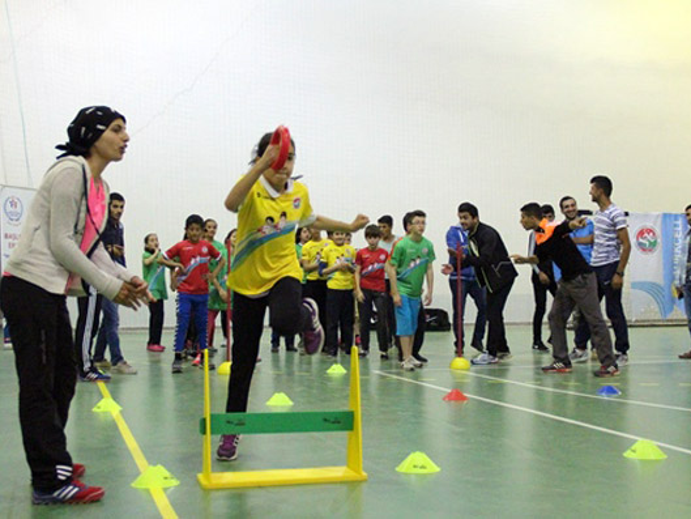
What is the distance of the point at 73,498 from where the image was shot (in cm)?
320

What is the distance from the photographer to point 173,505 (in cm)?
320

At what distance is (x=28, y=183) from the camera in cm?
1458

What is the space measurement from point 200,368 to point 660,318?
1161 cm

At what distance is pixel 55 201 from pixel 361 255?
7610 millimetres

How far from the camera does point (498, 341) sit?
9360 millimetres

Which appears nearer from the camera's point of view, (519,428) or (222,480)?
(222,480)

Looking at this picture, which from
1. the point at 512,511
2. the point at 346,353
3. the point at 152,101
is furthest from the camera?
the point at 152,101

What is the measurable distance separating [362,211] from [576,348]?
8.07 metres

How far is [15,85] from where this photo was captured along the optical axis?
15097mm

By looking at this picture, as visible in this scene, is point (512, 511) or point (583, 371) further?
point (583, 371)

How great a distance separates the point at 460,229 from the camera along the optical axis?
1082 cm

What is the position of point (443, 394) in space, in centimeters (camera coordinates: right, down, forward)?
(85, 117, 664)

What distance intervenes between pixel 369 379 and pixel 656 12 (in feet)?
51.2

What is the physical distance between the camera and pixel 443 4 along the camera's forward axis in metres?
17.8

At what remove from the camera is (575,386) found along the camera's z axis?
23.2 ft

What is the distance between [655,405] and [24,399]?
15.2 ft

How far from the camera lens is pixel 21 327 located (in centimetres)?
312

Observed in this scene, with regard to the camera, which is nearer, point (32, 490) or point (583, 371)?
point (32, 490)

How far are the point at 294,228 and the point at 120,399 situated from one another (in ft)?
10.1

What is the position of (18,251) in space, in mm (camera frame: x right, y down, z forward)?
(-1357, -33, 3152)

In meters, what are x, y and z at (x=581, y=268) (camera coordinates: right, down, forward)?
(2.40, 0.09, 7.72)

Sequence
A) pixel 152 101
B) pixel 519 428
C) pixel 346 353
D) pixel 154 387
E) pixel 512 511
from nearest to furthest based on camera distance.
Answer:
pixel 512 511
pixel 519 428
pixel 154 387
pixel 346 353
pixel 152 101
